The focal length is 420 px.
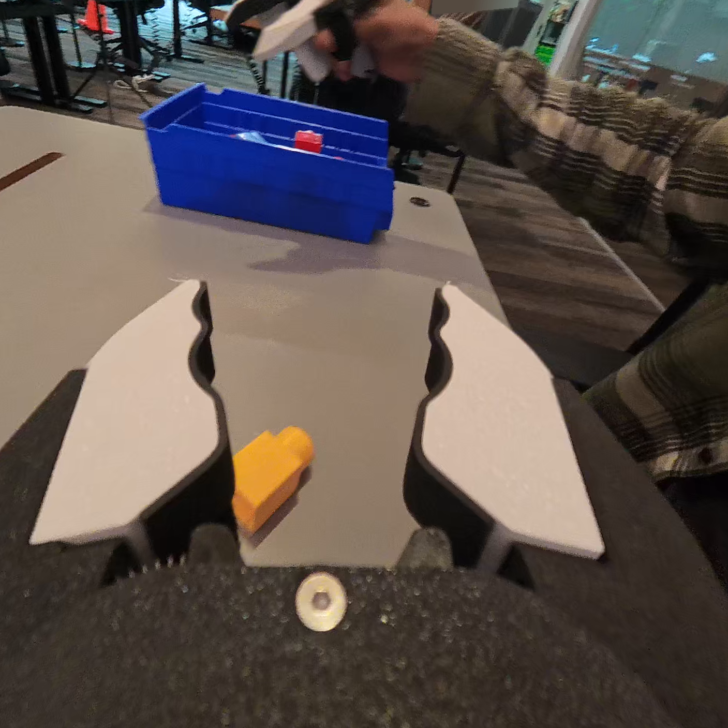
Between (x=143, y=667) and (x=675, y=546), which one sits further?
(x=675, y=546)

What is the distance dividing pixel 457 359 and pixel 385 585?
5.4 centimetres

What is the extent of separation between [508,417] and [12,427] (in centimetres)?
29.6

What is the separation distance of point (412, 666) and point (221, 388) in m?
0.281

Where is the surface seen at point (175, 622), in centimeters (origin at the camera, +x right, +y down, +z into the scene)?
(-2.2, 2.9, 4.9)

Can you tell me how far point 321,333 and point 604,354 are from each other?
37.5 centimetres

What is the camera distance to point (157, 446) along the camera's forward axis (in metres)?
0.071

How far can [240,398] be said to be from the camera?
30.5 cm

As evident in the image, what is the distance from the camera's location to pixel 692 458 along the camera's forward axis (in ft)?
1.182

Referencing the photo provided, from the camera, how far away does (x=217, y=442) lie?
0.073m

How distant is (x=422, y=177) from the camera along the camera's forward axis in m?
2.880

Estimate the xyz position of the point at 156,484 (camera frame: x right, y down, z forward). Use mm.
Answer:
(-33, 19, 66)

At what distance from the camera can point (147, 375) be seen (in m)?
0.084

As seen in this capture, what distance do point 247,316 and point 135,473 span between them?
12.44 inches

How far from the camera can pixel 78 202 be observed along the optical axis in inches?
17.07

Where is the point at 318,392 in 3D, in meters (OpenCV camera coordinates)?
(-0.038, 0.020, 0.327)

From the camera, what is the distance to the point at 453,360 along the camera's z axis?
96 mm

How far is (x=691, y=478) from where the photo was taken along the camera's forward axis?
356 mm

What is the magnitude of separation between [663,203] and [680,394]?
17.4cm
